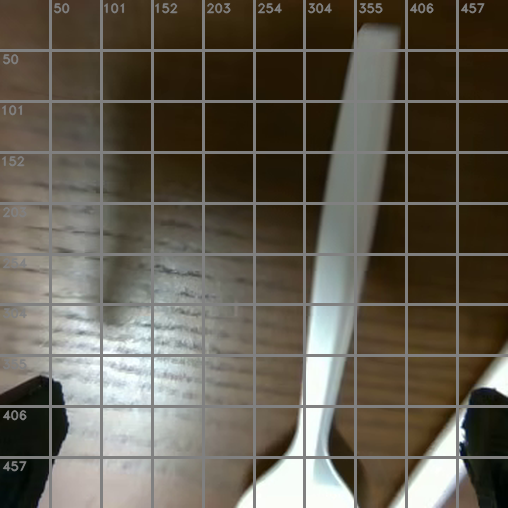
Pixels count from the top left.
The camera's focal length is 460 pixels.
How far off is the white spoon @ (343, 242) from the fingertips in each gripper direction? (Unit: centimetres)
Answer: right: 1.9; up: 2.9; forward: 2.6
